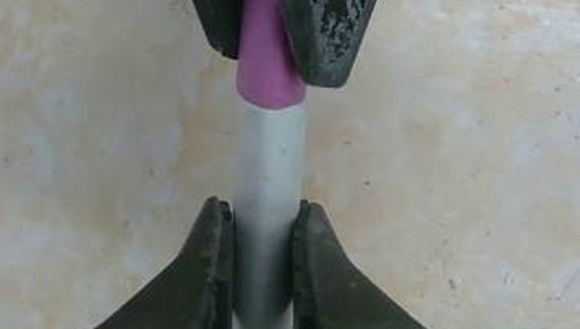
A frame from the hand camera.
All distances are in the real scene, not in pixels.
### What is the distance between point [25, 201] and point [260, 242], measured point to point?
17.8 cm

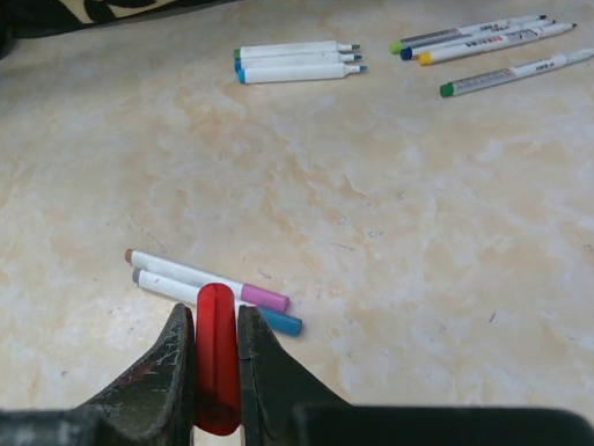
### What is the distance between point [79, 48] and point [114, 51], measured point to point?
4.2 cm

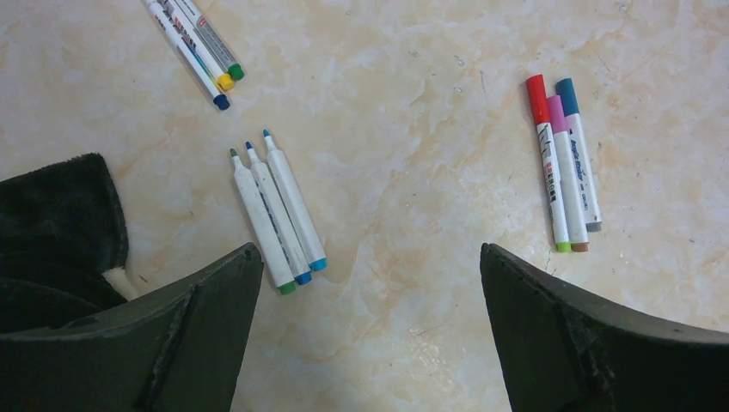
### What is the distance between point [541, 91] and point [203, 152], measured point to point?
26.3 cm

